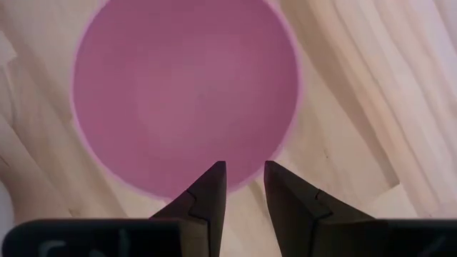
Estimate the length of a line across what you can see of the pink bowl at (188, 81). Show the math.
Actual size ~ 14.3 cm
Edges: (72, 99), (298, 99)
Apparent size = 298 - 72 = 226 px
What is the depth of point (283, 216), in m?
0.082
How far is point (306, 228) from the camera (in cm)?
6.5
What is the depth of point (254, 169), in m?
0.145
